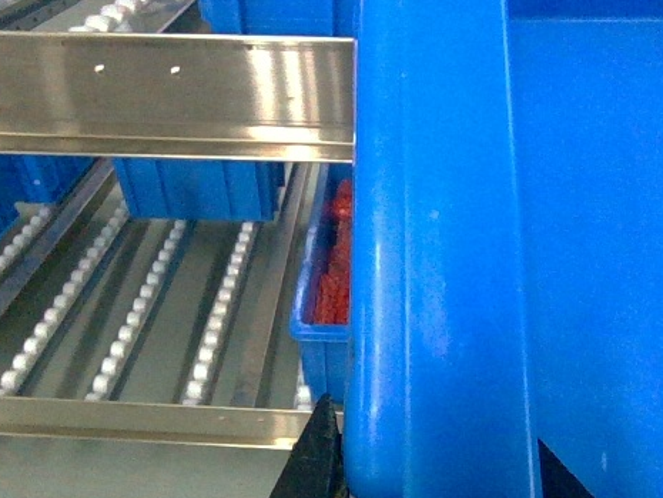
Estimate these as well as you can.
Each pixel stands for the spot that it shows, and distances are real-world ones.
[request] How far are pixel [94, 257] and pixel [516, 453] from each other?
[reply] About 120.4 centimetres
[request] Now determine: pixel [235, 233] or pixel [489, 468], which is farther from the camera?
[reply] Pixel [235, 233]
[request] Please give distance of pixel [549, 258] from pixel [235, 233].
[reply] About 101.4 centimetres
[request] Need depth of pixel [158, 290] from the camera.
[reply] About 106.4 centimetres
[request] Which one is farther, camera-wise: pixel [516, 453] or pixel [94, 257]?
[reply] Pixel [94, 257]
